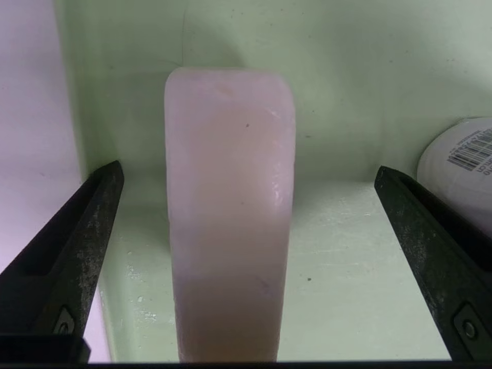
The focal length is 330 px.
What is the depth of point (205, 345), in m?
0.085
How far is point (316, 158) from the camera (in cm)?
13.0
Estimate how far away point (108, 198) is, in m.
0.110
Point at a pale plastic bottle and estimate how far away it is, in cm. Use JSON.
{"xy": [230, 121], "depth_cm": 6.9}
